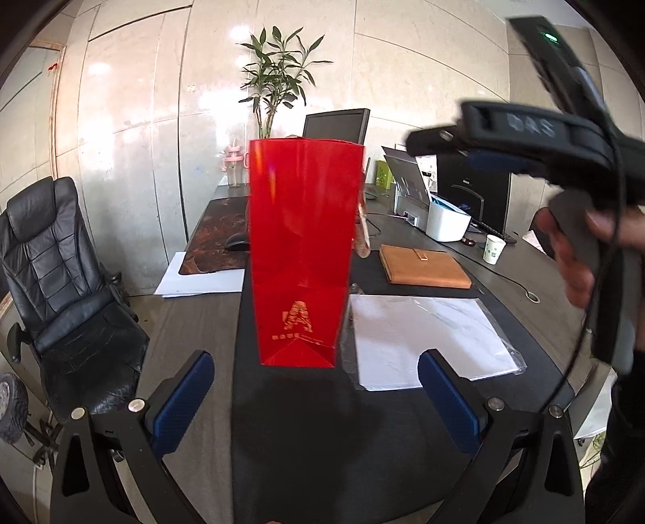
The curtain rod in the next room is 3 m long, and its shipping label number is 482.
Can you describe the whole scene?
A desk holds a red bag with a gold logo, white paper, a brown case, a cup and some screens, with a leafy plant behind them. A padded chair stands to the left, in front of shiny pale wall panels. Gripper jaws show at the bottom, and a hand holds a dark device on the right.

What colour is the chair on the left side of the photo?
Black

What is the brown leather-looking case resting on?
The dark desk mat

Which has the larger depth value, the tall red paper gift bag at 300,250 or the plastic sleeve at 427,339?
It's the plastic sleeve.

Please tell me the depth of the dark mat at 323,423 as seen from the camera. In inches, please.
Around 10.4 inches.

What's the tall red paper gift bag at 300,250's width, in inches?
Somewhere near 3.9 inches.

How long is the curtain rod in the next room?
3 m

